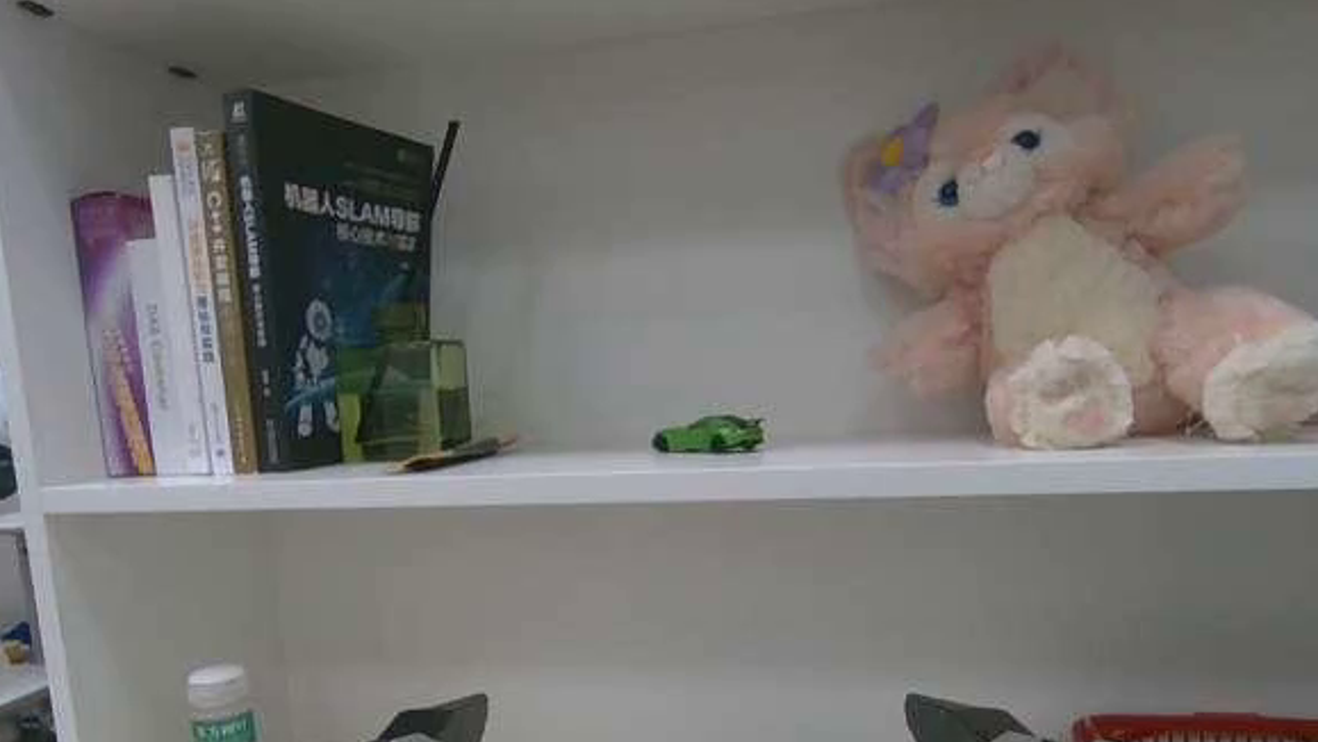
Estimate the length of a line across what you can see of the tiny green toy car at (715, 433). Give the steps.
Physical span ≈ 7.7 cm
Edges: (656, 433), (763, 433)
Span in the image = 763 - 656 = 107 px
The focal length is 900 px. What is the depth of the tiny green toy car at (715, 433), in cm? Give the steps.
Depth = focal length * physical span / span in the image = 900 * 7.7 / 107 = 64.8 cm
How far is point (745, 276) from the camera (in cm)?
72.7
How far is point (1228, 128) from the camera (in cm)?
63.9
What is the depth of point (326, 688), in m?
0.875
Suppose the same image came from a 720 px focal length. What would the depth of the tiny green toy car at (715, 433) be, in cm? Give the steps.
Depth = focal length * physical span / span in the image = 720 * 7.7 / 107 = 51.8 cm
